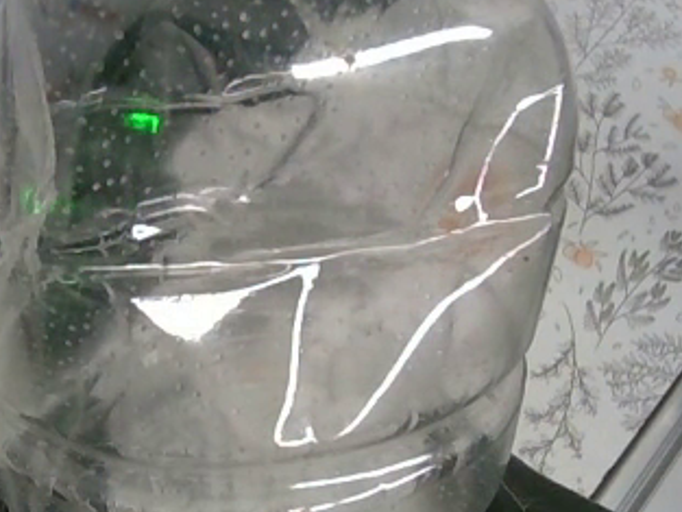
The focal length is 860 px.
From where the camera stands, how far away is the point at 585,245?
0.50 m

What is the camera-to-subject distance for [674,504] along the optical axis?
429 millimetres

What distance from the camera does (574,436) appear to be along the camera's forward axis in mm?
436

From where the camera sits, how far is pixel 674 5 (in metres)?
0.64

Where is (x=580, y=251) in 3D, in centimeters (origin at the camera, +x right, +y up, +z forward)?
(13.4, 0.2, 50.0)

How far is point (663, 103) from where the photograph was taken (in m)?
0.58

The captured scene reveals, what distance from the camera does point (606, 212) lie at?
0.52 m

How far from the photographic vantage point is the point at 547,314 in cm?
47.2

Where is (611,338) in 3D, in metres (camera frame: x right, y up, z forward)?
(0.144, -0.045, 0.473)

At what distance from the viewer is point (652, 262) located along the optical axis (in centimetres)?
50.7

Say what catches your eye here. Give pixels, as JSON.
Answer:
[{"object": "colourless clear bottle", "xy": [264, 223]}]
